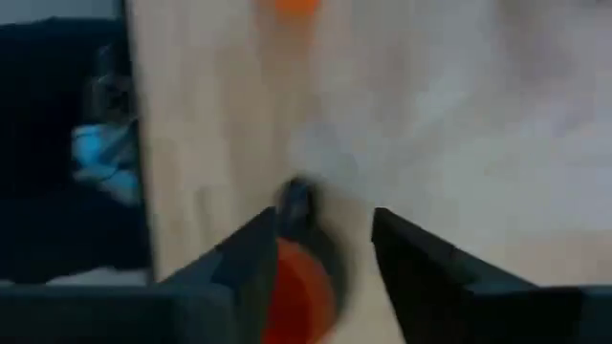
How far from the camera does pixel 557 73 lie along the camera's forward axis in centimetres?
23.4

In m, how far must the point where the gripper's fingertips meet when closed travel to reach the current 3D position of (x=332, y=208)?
0.184

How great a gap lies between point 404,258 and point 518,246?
0.735 feet

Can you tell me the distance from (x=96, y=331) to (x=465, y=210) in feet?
0.897

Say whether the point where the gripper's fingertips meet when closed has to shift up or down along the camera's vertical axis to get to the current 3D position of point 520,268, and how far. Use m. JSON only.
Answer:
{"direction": "down", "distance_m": 0.059}

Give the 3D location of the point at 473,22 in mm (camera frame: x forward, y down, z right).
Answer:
(249, -122, 136)

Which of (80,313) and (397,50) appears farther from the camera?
(397,50)

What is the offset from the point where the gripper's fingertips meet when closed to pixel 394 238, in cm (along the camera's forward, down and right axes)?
(-2.2, 0.0, 1.4)

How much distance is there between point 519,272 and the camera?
0.249 metres

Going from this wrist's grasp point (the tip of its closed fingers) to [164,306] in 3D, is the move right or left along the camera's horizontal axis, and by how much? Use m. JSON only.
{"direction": "left", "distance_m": 0.027}

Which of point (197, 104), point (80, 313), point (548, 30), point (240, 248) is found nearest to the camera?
point (80, 313)

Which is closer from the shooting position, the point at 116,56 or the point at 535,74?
the point at 535,74

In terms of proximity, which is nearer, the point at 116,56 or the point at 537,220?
the point at 537,220

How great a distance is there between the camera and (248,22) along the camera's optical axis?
307mm

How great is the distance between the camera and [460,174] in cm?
25.8

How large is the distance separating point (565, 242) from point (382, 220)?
23.1cm

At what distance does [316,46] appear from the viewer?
0.288 metres

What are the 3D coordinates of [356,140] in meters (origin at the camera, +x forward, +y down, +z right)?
(0.282, -0.029, 0.045)

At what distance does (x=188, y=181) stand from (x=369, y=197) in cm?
19.5

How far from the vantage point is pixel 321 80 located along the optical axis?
288 mm

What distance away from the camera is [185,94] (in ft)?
1.093

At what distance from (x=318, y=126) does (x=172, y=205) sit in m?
0.189

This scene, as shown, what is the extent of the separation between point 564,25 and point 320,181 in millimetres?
226

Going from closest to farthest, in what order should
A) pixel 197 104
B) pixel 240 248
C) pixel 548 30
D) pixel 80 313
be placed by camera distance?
pixel 80 313, pixel 240 248, pixel 548 30, pixel 197 104

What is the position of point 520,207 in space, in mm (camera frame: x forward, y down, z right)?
(246, 28, 172)

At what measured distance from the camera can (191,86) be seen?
330 millimetres

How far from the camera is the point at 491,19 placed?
24.5 cm
